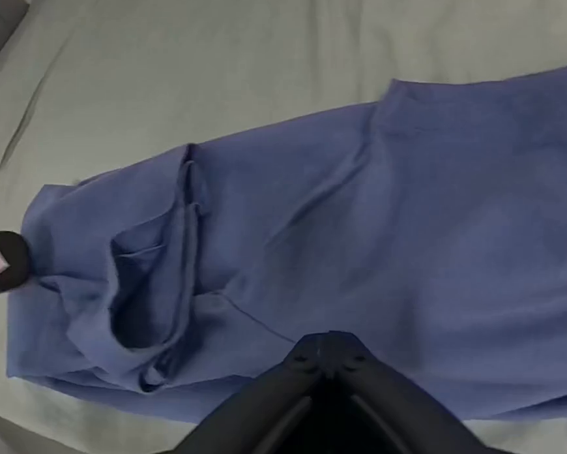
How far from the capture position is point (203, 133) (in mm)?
265

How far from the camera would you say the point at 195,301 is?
22.0cm

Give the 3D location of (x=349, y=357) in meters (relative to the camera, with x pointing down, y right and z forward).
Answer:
(0.034, 0.016, 0.091)

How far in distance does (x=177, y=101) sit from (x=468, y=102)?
0.745 feet

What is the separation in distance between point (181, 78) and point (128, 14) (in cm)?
23.3

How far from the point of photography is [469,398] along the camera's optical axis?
0.139m

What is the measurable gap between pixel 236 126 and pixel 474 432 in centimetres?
23.4

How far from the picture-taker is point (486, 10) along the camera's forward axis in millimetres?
205

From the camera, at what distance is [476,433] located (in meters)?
0.139

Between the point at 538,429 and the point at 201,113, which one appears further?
the point at 201,113

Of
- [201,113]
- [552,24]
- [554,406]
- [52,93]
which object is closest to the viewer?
[554,406]

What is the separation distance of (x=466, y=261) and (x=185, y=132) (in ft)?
0.715

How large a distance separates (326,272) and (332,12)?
206mm

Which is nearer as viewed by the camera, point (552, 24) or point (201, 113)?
point (552, 24)

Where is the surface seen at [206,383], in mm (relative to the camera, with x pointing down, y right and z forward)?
(89, -45, 199)

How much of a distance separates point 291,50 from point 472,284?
0.210 metres

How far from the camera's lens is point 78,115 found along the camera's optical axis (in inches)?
14.40

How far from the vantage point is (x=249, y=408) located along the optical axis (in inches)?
2.92

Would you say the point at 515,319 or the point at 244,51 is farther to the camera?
the point at 244,51

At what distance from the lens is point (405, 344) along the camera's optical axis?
6.14 inches

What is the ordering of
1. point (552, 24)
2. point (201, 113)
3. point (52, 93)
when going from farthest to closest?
point (52, 93)
point (201, 113)
point (552, 24)

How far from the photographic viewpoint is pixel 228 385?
19.0cm

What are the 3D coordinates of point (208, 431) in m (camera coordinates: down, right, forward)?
(0.041, -0.016, 0.067)
